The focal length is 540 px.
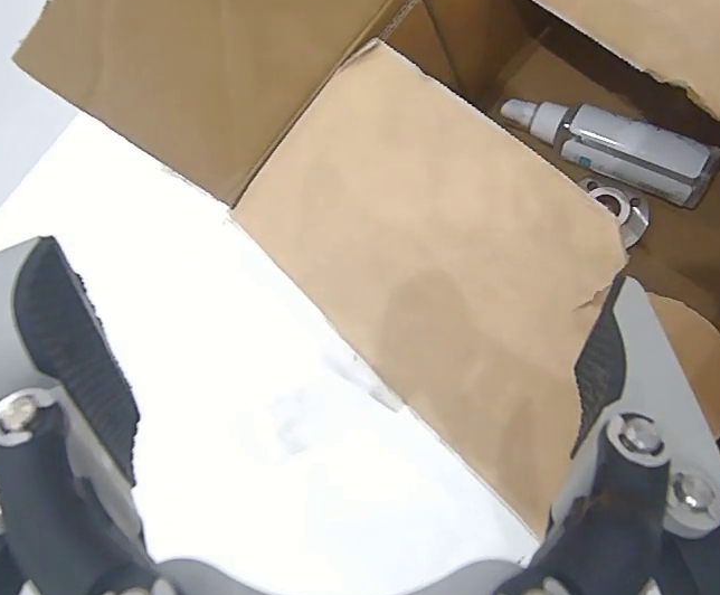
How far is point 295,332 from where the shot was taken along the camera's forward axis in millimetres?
445

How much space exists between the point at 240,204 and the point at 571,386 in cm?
18.2

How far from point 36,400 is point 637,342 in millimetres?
105

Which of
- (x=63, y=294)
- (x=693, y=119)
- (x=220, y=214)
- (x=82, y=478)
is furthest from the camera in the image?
(x=220, y=214)

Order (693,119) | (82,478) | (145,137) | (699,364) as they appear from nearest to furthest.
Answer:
1. (82,478)
2. (699,364)
3. (145,137)
4. (693,119)

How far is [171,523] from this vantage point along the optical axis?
18.51 inches

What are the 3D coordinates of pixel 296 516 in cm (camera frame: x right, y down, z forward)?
(-5.0, 17.3, 43.3)

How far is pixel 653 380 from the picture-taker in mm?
97

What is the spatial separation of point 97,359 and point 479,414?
0.553 feet

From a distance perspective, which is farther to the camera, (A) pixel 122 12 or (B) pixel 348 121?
(B) pixel 348 121

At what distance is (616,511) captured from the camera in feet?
0.26

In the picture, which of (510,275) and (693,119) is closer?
(510,275)

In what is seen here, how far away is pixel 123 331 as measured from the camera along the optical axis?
50.4 centimetres

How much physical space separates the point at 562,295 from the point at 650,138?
6.96 inches

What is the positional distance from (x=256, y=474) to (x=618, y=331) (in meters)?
0.39

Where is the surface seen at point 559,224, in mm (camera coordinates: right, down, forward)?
(84, -31, 227)

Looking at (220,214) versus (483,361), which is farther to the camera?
(220,214)

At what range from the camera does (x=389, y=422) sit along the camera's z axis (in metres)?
0.41

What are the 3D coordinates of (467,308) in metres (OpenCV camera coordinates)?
(0.047, 0.005, 0.238)

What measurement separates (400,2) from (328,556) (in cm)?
38.7

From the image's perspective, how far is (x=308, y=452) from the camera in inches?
17.10

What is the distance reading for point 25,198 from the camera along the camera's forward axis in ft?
1.83

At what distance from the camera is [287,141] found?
27.3 centimetres
